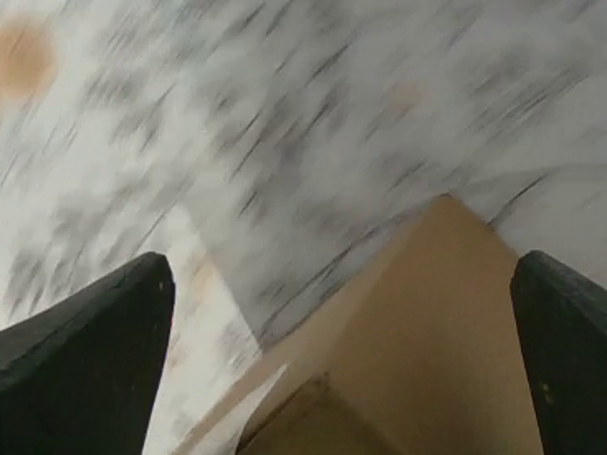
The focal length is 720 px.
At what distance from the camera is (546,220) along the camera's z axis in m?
0.213

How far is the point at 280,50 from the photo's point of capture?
0.745ft

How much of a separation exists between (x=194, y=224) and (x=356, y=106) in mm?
75

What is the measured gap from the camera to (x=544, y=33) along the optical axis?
0.646 ft

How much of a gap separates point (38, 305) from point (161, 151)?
91mm

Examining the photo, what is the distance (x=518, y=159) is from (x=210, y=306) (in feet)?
0.404

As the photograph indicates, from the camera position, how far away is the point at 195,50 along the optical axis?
0.780ft

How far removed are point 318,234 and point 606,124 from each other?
98 millimetres

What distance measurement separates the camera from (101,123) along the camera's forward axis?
0.851ft

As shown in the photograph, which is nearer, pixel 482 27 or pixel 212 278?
pixel 482 27

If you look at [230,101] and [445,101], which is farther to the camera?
[230,101]

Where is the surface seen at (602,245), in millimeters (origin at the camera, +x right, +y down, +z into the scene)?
(90, 5, 209)

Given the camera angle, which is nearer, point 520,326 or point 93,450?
point 93,450

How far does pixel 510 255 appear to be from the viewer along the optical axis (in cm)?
22.0

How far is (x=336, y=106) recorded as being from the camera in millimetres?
226

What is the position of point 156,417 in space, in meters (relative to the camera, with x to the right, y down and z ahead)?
(-0.058, 0.075, 0.292)

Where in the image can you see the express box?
(417, 386)

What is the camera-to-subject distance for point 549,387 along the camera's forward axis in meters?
0.123
